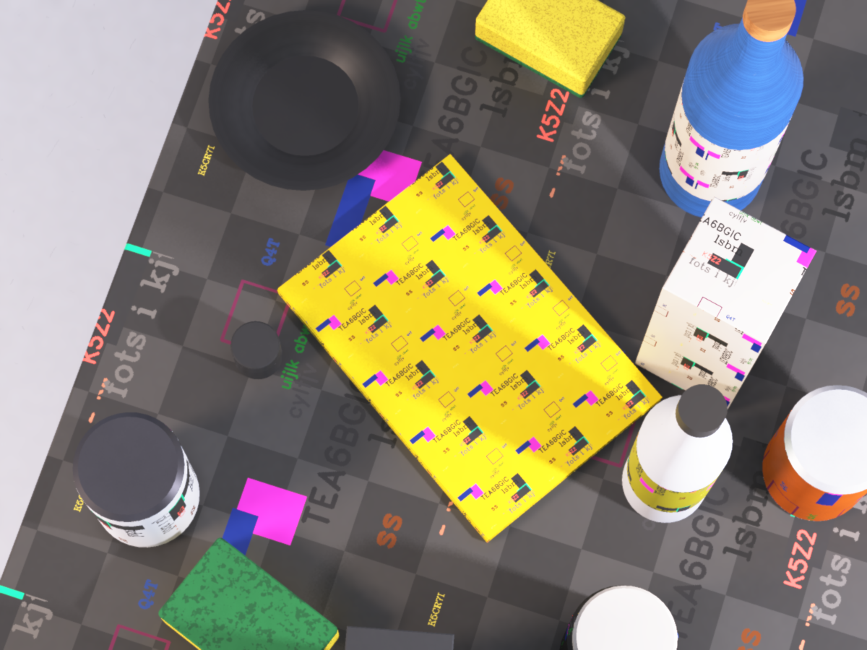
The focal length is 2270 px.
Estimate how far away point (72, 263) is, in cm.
243.4
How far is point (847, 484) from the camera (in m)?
1.50
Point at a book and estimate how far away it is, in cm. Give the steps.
Location: (469, 347)
Edges: (365, 220), (575, 470)
Size in the image = √((575 - 365)² + (470 - 220)²) = 326 px
Actual size ≈ 23.7 cm
Distance = focal length · actual size / size in the image = 2270 · 23.7 / 326 = 165.0 cm
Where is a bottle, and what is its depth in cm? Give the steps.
Location: (678, 454)
Edges: (639, 432), (719, 472)
Size in the image = √((719 - 639)² + (472 - 432)²) = 89 px
Actual size ≈ 5.8 cm
Distance = focal length · actual size / size in the image = 2270 · 5.8 / 89 = 147.9 cm
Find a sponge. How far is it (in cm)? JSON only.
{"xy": [553, 37], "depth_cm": 165.6}
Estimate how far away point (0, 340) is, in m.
2.41
